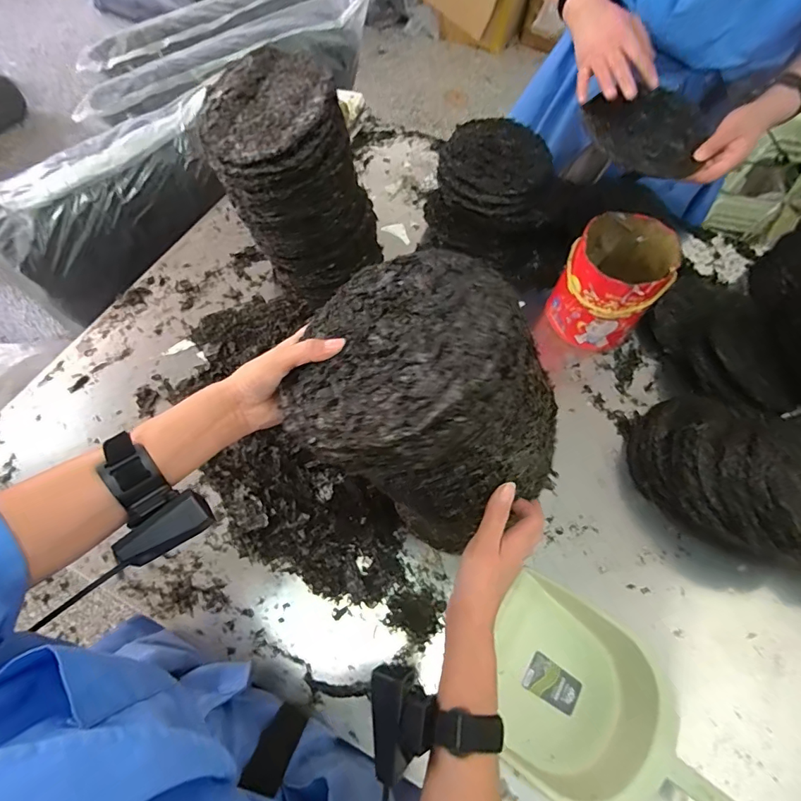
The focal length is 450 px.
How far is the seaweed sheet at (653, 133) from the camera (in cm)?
70.4
